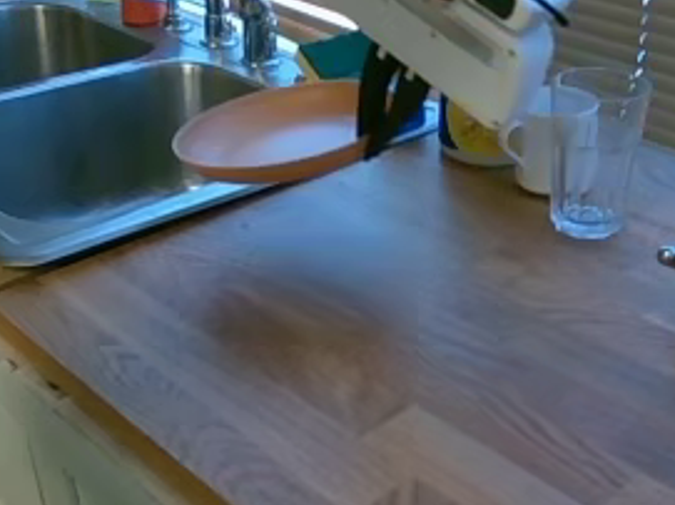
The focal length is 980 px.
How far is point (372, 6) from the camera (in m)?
0.70
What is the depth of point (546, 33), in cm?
65.6
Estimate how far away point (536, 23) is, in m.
0.63
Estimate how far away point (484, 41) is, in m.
0.66
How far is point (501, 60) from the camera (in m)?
0.65
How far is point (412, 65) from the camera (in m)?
0.70
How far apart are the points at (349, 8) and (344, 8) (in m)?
0.005
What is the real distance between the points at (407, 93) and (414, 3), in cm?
6.8
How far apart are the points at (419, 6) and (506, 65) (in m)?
0.08
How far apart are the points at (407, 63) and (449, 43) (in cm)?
4.7
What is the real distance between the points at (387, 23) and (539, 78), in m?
0.12
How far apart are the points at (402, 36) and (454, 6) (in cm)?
5.2
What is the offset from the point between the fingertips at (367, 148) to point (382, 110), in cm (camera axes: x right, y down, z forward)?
1.3, -2.2, -3.9
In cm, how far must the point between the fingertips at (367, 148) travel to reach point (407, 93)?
7.4
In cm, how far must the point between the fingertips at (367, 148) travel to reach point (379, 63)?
7.9
